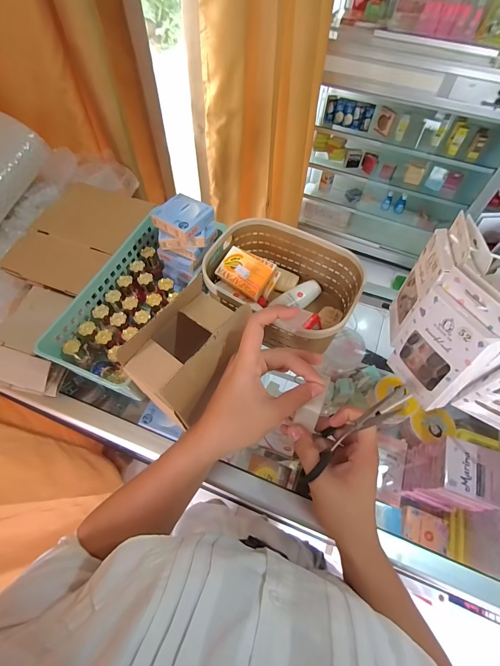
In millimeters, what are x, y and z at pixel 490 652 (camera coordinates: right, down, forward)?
(1015, 1347, 1280)

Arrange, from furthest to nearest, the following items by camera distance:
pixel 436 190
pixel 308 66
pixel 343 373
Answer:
1. pixel 436 190
2. pixel 308 66
3. pixel 343 373

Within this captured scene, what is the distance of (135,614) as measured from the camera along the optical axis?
0.642 ft

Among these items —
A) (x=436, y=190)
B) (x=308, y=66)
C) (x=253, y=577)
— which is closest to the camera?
(x=253, y=577)

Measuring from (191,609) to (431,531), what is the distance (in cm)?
46.1

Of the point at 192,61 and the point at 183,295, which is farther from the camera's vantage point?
the point at 192,61

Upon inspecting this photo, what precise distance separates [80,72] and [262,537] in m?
0.772

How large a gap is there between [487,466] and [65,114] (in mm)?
897

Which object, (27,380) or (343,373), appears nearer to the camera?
(27,380)

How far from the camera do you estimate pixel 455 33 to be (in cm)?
118.1

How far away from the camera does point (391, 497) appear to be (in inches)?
20.94

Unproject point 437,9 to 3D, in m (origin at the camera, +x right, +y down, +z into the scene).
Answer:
(0.711, -1.233, 1.157)

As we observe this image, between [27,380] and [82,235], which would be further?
[82,235]

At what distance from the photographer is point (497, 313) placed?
239 mm

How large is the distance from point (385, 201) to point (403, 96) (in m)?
0.468

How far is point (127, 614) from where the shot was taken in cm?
19.7

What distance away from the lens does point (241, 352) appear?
0.942ft

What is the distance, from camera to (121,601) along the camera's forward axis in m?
0.204

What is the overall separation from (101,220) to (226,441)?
18.98 inches

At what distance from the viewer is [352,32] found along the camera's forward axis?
4.208ft

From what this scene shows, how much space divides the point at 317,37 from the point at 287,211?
603mm

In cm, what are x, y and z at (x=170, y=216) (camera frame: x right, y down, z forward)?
(-11.1, -16.1, 42.2)

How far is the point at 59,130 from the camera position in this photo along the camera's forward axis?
0.569 meters
